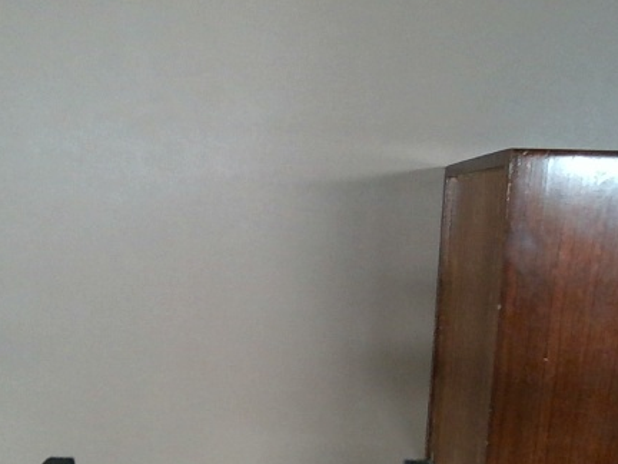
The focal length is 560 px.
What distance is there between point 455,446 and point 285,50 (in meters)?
0.439

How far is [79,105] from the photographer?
623mm

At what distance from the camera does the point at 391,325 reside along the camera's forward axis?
62.6cm

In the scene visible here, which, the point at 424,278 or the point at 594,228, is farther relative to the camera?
the point at 424,278

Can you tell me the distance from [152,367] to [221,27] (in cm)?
39.1

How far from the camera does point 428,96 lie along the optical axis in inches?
24.22

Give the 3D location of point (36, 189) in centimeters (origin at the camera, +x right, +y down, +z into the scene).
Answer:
(-31.6, -4.9, 62.9)

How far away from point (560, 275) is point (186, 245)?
1.275ft

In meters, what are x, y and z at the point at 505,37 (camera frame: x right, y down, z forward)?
(0.205, -0.201, 0.611)

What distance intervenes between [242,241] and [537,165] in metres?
0.327

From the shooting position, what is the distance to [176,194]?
62.6 cm

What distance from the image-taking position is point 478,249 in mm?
476

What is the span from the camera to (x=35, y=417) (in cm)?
64.1

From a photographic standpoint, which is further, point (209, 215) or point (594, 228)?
point (209, 215)

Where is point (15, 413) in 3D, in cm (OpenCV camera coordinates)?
(-36.2, 22.2, 64.1)

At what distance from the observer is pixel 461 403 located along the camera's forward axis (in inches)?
19.47

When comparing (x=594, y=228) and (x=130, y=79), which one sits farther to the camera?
(x=130, y=79)

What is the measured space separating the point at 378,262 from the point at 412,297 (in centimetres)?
5.5

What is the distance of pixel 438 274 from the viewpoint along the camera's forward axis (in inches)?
24.43

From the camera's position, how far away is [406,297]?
624 mm

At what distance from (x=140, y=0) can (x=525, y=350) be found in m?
0.525
